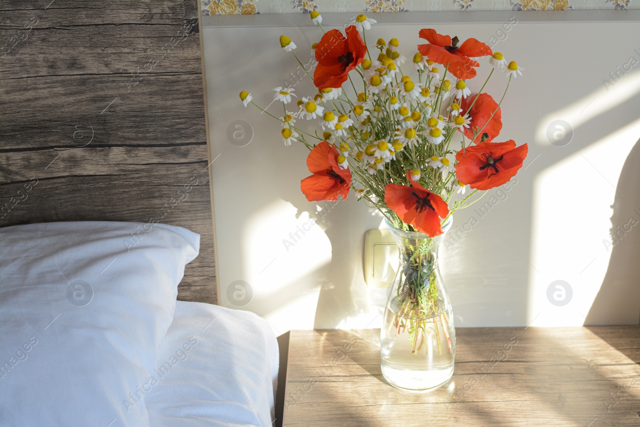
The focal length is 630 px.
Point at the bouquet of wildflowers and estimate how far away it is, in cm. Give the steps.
Pixel: (401, 134)
Opposite edges: (317, 11), (437, 310)
Apparent size = √((437 − 317)² + (310 − 11)²) = 322 px
Actual size ≈ 38.7 cm
Depth = focal length × actual size ÷ apparent size = 630 × 38.7 ÷ 322 = 75.7 cm
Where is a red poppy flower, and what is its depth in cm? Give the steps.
Pixel: (453, 52)
Opposite edges: (420, 37), (479, 64)
Apparent size = √((479 − 420)² + (64 − 37)²) = 65 px
Actual size ≈ 7.6 cm
Depth = focal length × actual size ÷ apparent size = 630 × 7.6 ÷ 65 = 73.7 cm
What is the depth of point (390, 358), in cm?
84.2
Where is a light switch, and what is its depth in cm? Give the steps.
Pixel: (380, 258)
Opposite edges: (379, 228), (380, 287)
Apparent size = √((380 − 379)² + (287 − 228)²) = 59 px
Actual size ≈ 8.6 cm
Depth = focal length × actual size ÷ apparent size = 630 × 8.6 ÷ 59 = 91.8 cm
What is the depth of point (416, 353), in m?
0.83
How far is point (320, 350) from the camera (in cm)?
93.3
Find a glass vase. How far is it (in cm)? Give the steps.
Pixel: (417, 317)
Opposite edges: (417, 390), (419, 232)
Apparent size = √((419 − 417)² + (390 − 232)²) = 158 px
Actual size ≈ 20.6 cm
Depth = focal length × actual size ÷ apparent size = 630 × 20.6 ÷ 158 = 82.1 cm
